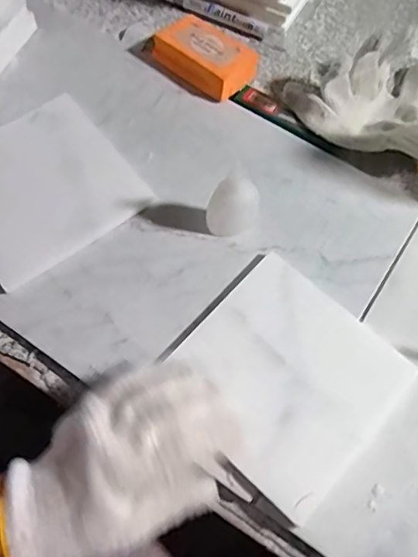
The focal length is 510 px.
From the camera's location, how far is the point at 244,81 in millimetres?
520

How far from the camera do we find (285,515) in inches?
14.40

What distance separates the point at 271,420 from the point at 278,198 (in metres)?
0.20

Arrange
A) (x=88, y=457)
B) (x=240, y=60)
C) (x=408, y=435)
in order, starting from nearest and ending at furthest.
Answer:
(x=88, y=457) < (x=408, y=435) < (x=240, y=60)

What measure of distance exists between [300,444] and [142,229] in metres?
0.22

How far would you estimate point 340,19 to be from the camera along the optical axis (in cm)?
58.0

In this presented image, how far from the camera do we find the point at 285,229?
46.2cm

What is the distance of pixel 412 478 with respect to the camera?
15.15 inches

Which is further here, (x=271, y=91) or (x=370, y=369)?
(x=271, y=91)

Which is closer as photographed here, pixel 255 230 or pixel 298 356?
pixel 298 356

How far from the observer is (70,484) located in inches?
12.00

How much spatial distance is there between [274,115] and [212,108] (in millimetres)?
62

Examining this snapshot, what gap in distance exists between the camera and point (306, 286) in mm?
436

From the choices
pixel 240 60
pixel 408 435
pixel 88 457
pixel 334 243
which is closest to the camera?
pixel 88 457

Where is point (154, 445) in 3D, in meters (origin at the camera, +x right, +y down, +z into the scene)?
(-0.033, 0.103, 0.314)

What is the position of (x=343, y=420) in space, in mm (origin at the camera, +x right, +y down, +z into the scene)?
(102, 108, 390)

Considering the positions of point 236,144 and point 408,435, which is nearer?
point 408,435

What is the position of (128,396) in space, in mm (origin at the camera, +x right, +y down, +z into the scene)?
(-54, 79, 341)

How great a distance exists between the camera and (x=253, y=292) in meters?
0.43

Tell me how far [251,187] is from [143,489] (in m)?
0.24

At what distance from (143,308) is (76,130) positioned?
19.3 cm

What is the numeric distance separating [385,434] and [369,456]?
2.1 cm

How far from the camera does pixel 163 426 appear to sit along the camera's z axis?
325 millimetres
